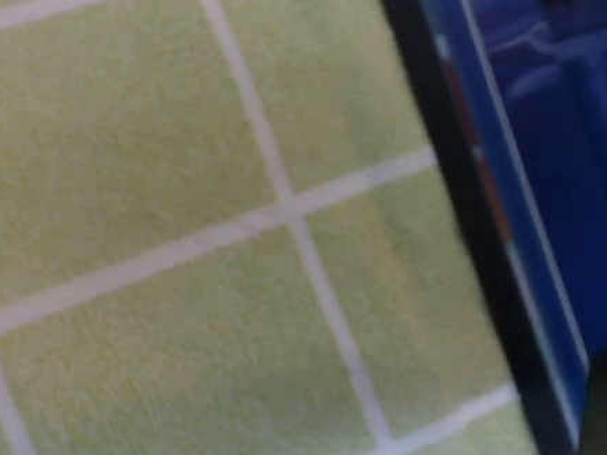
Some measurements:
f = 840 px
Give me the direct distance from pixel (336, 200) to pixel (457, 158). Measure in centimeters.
2.3 cm
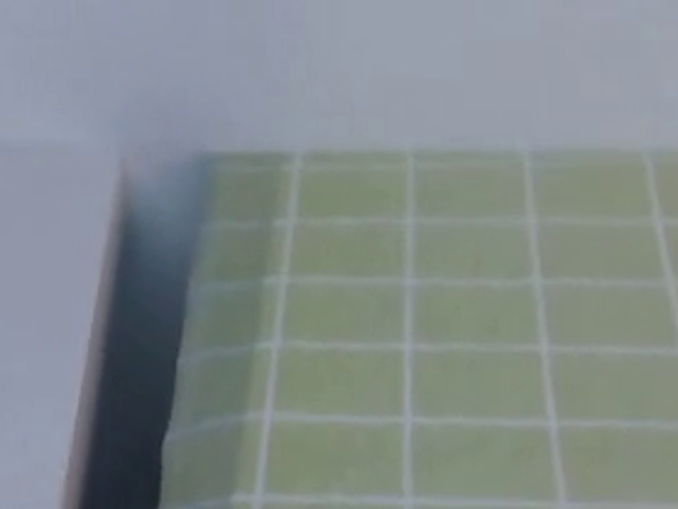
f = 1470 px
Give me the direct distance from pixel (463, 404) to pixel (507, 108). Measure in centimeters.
17.9 cm
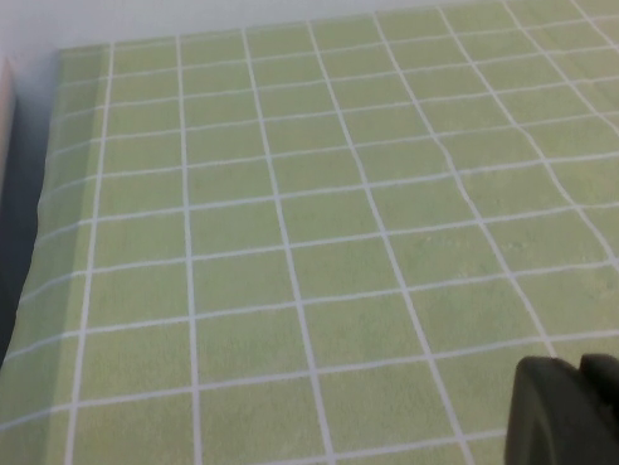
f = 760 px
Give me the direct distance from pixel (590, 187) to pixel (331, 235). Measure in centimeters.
14.6 cm
